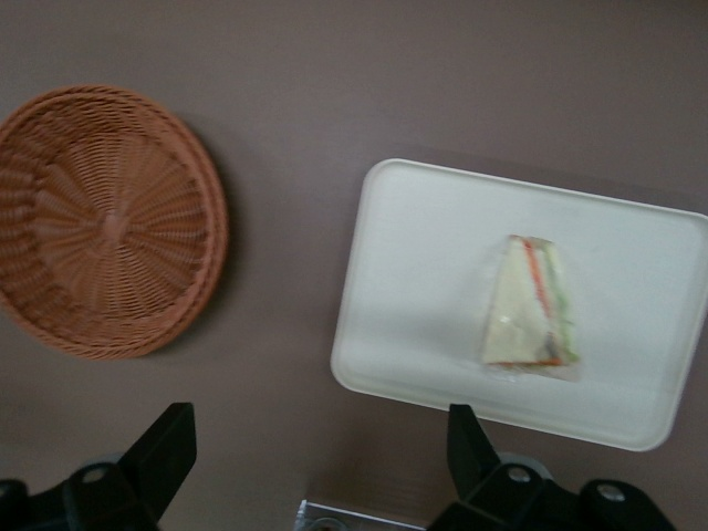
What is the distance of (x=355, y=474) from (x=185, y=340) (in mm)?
260

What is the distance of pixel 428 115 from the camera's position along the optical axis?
18.16 inches

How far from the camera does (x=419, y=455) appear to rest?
50.1cm

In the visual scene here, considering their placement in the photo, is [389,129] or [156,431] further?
[389,129]

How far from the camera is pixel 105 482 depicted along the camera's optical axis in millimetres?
101

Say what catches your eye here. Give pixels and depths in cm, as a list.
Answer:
- tray (422,333): 48.3 cm

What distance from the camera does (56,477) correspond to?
1.809 ft

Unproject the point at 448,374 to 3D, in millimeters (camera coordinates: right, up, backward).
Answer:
(103, -117, -485)

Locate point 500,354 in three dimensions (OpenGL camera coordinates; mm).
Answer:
(160, -93, -477)

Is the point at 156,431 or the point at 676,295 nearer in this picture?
the point at 156,431

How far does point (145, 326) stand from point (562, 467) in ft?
1.646

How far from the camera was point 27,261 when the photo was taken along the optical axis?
0.502 metres

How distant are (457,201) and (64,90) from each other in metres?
0.427

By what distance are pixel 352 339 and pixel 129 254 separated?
277 mm

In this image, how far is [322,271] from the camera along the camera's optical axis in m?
0.490

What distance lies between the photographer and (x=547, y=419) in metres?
0.480

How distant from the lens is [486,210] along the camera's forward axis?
1.520ft
